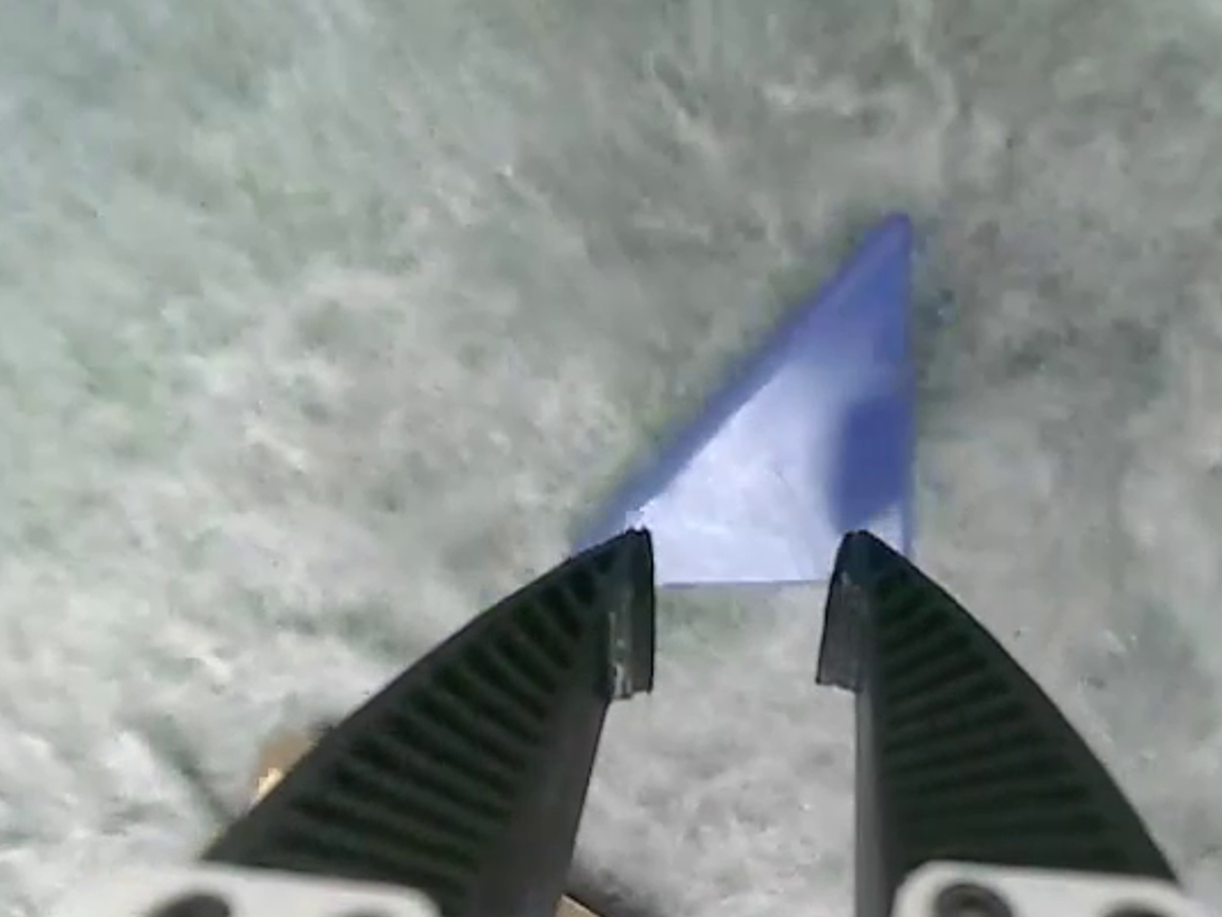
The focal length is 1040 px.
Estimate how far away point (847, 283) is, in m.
0.129
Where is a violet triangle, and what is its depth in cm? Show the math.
Pixel: (792, 436)
Edge pixels: (734, 376), (907, 547)
Apparent size = √((907 − 734)² + (547 − 376)²) = 243 px
Actual size ≈ 3.3 cm
Depth = focal length × actual size / apparent size = 1040 × 3.3 / 243 = 14.1 cm
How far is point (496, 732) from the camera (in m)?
0.092
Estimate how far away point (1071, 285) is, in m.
0.126
